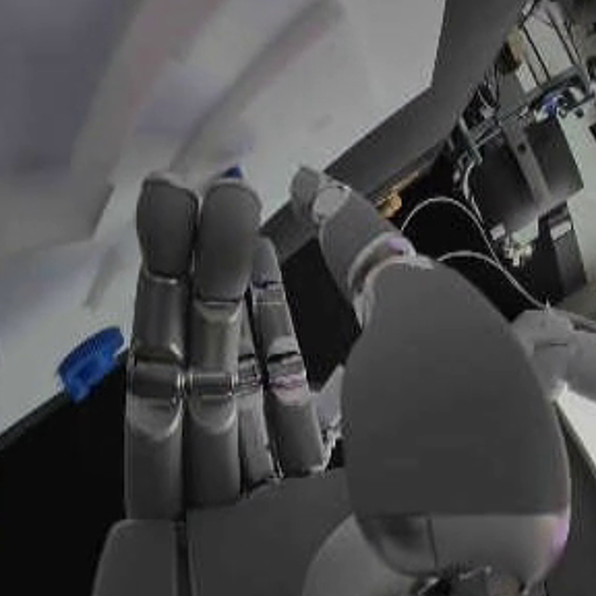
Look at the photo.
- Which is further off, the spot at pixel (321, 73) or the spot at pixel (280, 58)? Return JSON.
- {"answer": "spot at pixel (321, 73)"}
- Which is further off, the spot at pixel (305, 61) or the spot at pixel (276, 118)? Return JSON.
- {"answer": "spot at pixel (276, 118)"}
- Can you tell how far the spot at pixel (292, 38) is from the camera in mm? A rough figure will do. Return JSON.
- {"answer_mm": 78}
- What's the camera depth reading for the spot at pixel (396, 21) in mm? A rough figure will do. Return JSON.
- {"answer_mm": 94}
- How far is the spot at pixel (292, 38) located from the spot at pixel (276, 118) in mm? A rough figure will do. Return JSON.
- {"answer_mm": 40}
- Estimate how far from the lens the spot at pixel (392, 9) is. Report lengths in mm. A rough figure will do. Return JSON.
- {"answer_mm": 85}
